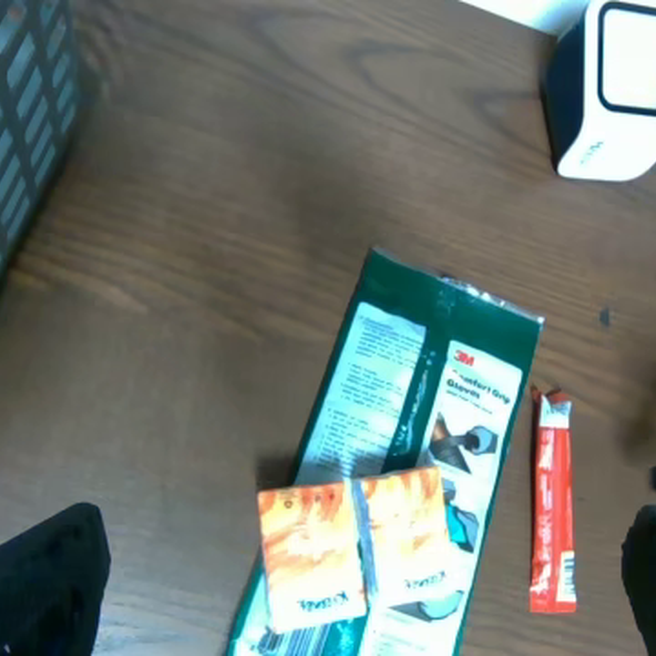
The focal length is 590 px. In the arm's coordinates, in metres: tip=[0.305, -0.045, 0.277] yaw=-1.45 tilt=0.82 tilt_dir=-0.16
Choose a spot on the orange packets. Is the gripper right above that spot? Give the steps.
Orange packets: at (312, 549)
Spot straight below the gripper: (224, 528)
Offset right in the picture ≈ 0.047 m
Offset up in the picture ≈ -0.011 m
Picture right, in the arm's axes = (cos(yaw), sin(yaw)) = (cos(-1.45), sin(-1.45)) = (0.121, -0.993)
Picture up, in the arm's axes = (-sin(yaw), cos(yaw)) = (0.993, 0.121)
Move = offset right · picture right + offset up · picture up = 0.047 · (0.121, -0.993) + (-0.011) · (0.993, 0.121) = (-0.005, -0.048) m
New position = tip + move = (0.305, -0.045) + (-0.005, -0.048) = (0.300, -0.093) m
Distance to move = √((-0.005)² + (-0.048)²) = 0.048 m
Lined up (within 0.02 m)? 0.048 ≥ 0.02, so no
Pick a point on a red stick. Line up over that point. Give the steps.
Red stick: at (554, 502)
Spot straight below the gripper: (224, 528)
Offset right in the picture ≈ 0.219 m
Offset up in the picture ≈ 0.020 m
Picture right, in the arm's axes = (cos(yaw), sin(yaw)) = (cos(-1.45), sin(-1.45)) = (0.121, -0.993)
Picture up, in the arm's axes = (-sin(yaw), cos(yaw)) = (0.993, 0.121)
Move = offset right · picture right + offset up · picture up = 0.219 · (0.121, -0.993) + 0.020 · (0.993, 0.121) = (0.046, -0.215) m
New position = tip + move = (0.305, -0.045) + (0.046, -0.215) = (0.351, -0.260) m
Distance to move = √(0.046² + (-0.215)²) = 0.220 m
Lined up already (within 0.02 m)? 0.220 ≥ 0.02, so no
